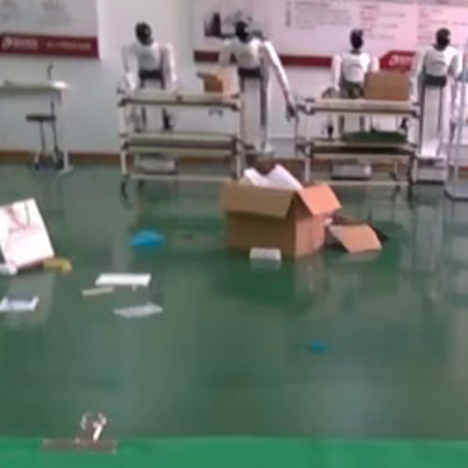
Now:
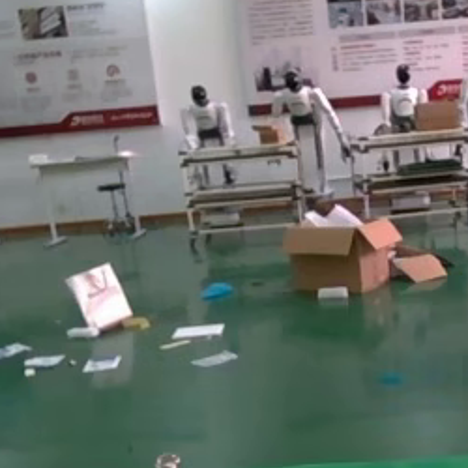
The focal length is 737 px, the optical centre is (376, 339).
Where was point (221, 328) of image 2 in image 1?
[147, 279]
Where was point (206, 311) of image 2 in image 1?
[132, 259]
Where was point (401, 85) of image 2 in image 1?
[353, 50]
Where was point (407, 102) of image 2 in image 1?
[357, 68]
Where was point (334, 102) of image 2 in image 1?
[283, 58]
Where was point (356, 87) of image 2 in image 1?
[308, 45]
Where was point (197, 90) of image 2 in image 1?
[142, 27]
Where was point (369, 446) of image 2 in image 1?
[290, 413]
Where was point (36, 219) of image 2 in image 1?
out of view
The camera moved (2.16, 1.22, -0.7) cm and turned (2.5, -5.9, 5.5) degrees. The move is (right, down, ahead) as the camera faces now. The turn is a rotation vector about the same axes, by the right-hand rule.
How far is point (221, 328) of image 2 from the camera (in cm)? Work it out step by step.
In image 1: (147, 279)
Lens distortion: small
With the camera's turn undone = (147, 279) rotated by (-2.5, 5.9, -5.5) degrees = (225, 330)
Disparity in x = 225 - 221 = 4 px, too small to triangulate
Estimated depth ≈ 432.8 cm
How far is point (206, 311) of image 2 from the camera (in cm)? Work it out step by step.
In image 1: (132, 259)
Lens distortion: small
With the camera's turn undone = (132, 259) rotated by (-2.5, 5.9, -5.5) degrees = (209, 313)
Disparity in x = 209 - 206 = 3 px, too small to triangulate
Estimated depth ≈ 460.5 cm
